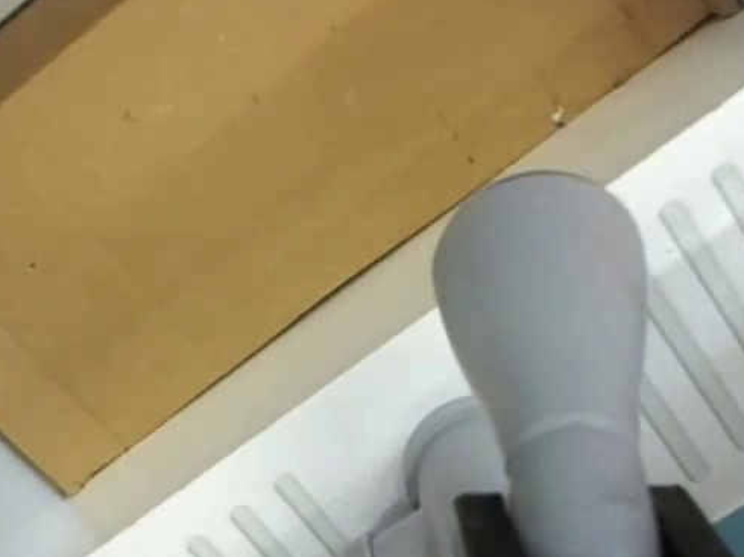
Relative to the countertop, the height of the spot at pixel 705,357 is 0.0 cm.
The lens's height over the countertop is 33.1 cm.
